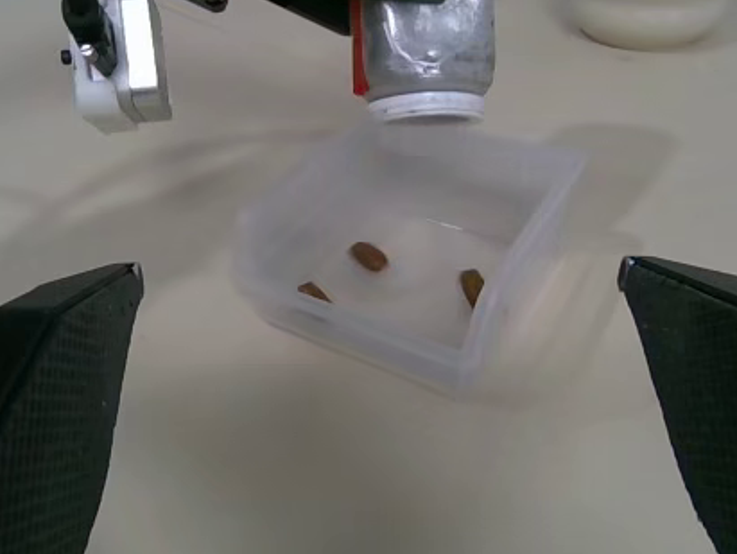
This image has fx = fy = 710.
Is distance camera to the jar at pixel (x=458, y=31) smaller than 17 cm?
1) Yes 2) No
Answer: 2)
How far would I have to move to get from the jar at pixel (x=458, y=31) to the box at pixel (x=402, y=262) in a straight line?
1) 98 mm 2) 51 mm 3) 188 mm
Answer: 1)
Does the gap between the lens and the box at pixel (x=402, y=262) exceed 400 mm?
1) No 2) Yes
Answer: 1)
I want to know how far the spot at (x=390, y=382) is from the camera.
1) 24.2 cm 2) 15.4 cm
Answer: 1)
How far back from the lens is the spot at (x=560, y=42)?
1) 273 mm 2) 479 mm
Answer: 2)
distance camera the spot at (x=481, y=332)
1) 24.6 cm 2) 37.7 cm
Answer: 1)
